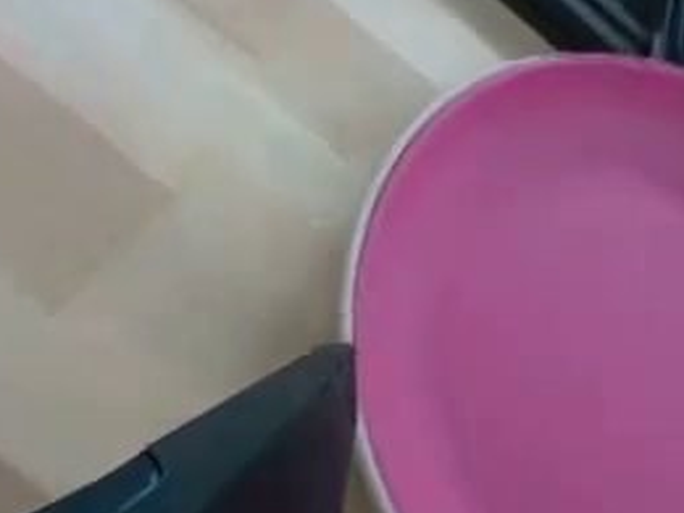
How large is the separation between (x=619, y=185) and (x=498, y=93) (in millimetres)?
56

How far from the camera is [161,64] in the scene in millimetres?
252

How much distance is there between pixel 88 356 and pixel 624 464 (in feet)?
0.481

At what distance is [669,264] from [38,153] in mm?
189

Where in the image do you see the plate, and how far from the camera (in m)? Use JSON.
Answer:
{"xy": [630, 398], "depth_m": 0.247}

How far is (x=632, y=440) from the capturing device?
242mm

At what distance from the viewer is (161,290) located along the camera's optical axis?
0.749ft

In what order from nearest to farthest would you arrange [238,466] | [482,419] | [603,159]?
1. [238,466]
2. [482,419]
3. [603,159]

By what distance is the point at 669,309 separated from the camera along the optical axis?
0.861 feet

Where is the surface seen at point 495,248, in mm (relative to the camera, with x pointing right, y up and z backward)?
(46, 2, -248)

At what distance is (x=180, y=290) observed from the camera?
9.06 inches

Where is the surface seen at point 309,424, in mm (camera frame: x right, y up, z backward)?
(-3, -17, -87)

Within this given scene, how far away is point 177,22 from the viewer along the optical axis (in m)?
0.259

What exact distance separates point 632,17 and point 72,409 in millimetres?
231

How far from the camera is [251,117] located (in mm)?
254

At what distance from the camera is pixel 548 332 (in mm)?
246

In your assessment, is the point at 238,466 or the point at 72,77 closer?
the point at 238,466

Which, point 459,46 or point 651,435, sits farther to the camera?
point 459,46
